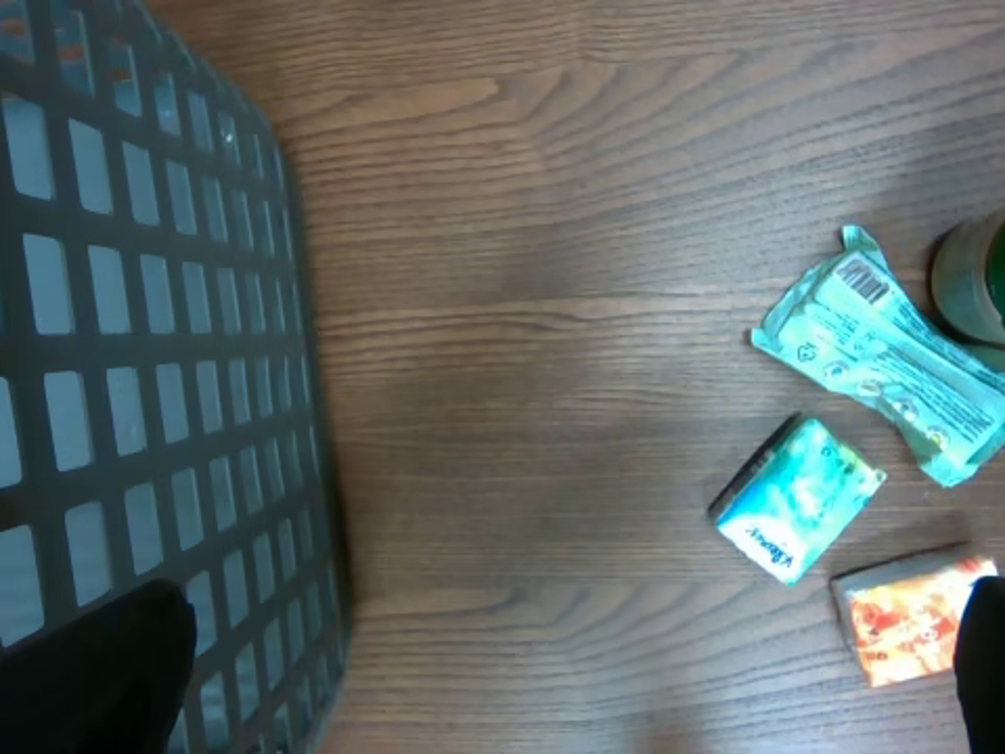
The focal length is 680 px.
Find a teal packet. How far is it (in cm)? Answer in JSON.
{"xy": [807, 482], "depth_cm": 33.8}
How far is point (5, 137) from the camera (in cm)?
16.2
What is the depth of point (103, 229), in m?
0.197
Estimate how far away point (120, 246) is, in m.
0.204
